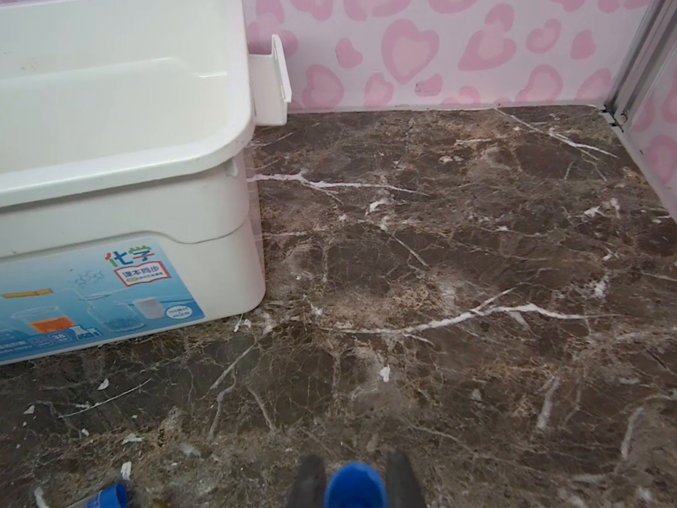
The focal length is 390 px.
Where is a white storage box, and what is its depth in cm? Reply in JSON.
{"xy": [24, 157], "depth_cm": 37.5}
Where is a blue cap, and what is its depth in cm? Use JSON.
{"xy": [105, 505], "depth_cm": 24.0}
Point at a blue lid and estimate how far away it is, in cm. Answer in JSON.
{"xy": [356, 505], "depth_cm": 8.1}
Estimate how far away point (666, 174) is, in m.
0.486
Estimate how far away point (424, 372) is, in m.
0.299
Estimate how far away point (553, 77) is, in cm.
52.4
